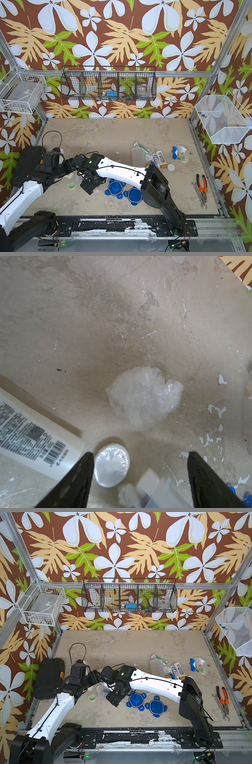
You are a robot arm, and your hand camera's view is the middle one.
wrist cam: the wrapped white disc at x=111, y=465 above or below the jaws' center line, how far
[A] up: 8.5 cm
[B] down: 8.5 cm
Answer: B
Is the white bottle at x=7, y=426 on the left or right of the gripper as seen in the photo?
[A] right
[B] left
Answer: B
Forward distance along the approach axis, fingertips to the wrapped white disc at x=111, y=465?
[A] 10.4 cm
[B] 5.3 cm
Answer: B
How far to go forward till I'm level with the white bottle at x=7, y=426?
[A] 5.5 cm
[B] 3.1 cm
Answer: B
